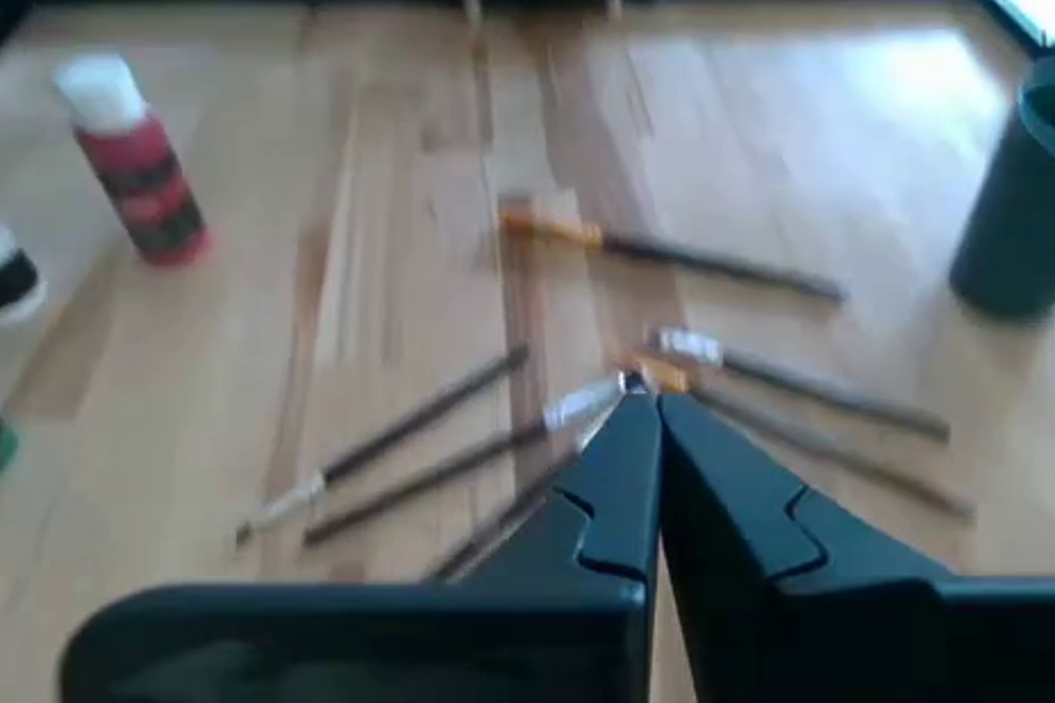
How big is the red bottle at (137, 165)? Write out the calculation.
Real size ≈ 10.2 cm
Edge pixels: (78, 57), (189, 260)
Size in the image = √((189 − 78)² + (260 − 57)²) = 231 px
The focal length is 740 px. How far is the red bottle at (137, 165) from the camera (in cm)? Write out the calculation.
Distance from the camera = focal length × real size / size in the image = 740 × 10.2 / 231 = 32.7 cm
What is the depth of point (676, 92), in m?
0.496
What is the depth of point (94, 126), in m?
0.305
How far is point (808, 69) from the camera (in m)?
0.527
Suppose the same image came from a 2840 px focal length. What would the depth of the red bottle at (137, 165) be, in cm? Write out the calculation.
Distance from the camera = focal length × real size / size in the image = 2840 × 10.2 / 231 = 125.4 cm
